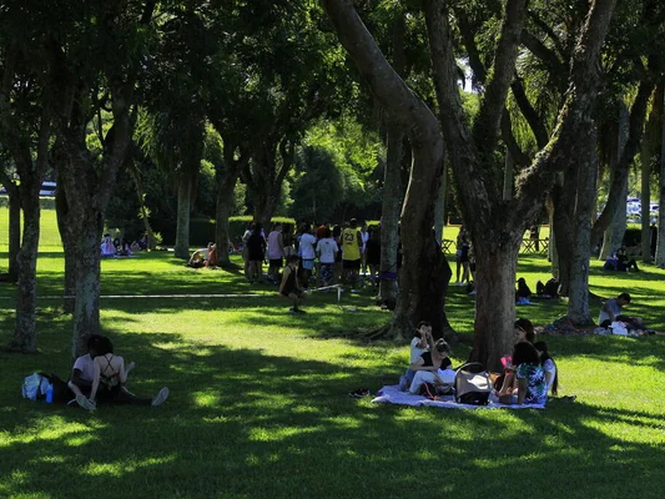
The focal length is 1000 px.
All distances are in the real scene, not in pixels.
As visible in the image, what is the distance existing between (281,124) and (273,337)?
14.3 m

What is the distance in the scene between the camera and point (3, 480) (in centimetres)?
733

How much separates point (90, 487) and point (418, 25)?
15.3m

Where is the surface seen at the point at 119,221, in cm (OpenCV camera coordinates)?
(-1096, -144, 5150)

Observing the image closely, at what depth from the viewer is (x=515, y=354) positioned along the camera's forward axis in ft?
34.1

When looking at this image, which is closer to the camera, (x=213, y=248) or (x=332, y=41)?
(x=332, y=41)

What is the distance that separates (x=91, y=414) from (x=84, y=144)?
3619 millimetres

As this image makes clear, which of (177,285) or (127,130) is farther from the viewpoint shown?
(177,285)

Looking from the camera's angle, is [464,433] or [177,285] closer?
[464,433]

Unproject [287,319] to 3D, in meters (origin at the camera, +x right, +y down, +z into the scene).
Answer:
(-0.84, 1.32, 18.71)

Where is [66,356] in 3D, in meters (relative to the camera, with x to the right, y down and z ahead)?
(-3.69, 1.48, 13.92)

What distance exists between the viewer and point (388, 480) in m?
7.26

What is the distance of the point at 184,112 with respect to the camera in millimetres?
22331

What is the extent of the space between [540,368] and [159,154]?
2357 cm

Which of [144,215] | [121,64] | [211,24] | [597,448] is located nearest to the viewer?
[597,448]

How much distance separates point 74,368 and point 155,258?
2927 centimetres

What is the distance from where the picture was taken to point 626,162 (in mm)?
19671

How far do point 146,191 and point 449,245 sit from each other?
1610 cm

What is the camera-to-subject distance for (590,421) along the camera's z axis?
31.4ft

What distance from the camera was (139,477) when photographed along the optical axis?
7.39 m

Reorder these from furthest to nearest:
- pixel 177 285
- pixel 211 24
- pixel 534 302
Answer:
1. pixel 177 285
2. pixel 534 302
3. pixel 211 24

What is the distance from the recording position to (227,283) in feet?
88.4

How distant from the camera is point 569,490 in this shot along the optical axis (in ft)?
22.8
